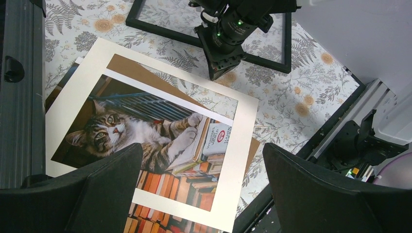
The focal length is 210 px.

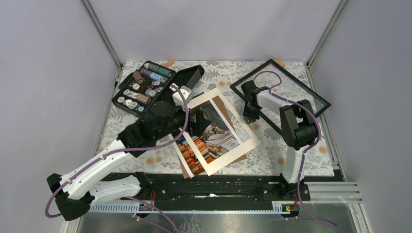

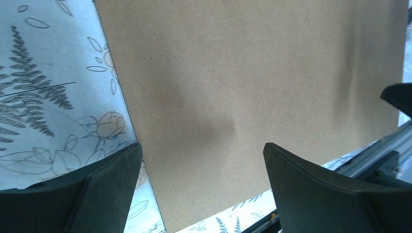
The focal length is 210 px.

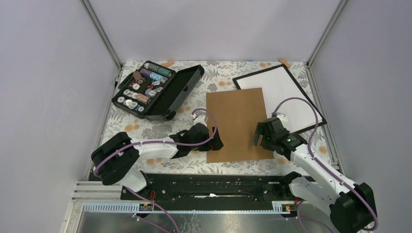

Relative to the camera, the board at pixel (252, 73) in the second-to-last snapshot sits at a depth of 7.4 inches.
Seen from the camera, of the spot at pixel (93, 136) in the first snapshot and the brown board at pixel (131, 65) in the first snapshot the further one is the brown board at pixel (131, 65) in the first snapshot.
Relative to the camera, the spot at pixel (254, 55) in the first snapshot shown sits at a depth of 22.2 inches.
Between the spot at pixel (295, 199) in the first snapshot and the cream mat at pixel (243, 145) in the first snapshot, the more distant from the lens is the cream mat at pixel (243, 145) in the first snapshot.
